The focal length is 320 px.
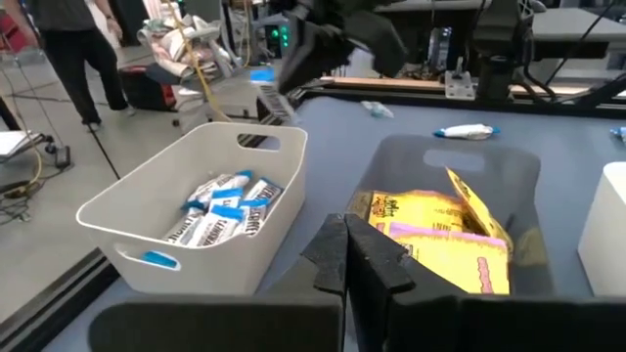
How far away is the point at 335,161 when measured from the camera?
1.458 ft

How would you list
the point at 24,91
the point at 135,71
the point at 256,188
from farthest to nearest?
1. the point at 24,91
2. the point at 135,71
3. the point at 256,188

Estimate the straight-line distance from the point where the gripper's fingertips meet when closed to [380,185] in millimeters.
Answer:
202

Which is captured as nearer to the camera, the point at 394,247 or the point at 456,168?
the point at 394,247

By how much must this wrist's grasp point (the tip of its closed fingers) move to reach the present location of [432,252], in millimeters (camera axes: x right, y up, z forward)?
(72, -32, 112)

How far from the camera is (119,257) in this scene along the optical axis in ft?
0.795

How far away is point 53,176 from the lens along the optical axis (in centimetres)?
211.9

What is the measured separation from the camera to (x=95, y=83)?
365.8cm

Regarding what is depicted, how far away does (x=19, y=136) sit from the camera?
226.4cm

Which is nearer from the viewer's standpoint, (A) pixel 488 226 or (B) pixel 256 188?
(A) pixel 488 226

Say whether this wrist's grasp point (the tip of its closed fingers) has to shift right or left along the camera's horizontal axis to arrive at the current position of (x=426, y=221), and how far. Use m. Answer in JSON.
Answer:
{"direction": "right", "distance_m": 0.081}

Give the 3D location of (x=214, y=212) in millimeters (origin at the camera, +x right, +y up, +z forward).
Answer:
(-97, -32, 305)

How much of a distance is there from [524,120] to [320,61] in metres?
0.399

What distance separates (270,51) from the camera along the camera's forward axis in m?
4.086

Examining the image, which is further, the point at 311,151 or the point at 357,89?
the point at 357,89

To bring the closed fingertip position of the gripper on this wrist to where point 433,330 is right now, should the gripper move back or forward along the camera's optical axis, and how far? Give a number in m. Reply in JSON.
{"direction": "back", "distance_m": 0.067}

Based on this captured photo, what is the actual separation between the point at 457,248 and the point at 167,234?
0.278m

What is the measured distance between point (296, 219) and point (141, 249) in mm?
156

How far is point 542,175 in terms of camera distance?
1.279 feet

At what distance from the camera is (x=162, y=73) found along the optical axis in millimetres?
2268

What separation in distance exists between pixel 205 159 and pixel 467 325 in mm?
385

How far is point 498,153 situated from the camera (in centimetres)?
29.5

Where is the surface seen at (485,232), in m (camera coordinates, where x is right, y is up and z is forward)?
(0.134, -0.042, 0.249)

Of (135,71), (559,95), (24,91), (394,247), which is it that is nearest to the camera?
(394,247)

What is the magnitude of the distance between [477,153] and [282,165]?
207mm

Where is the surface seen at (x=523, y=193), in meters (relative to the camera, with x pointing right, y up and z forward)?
(0.186, -0.012, 0.281)

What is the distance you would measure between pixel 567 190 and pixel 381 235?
38.9 cm
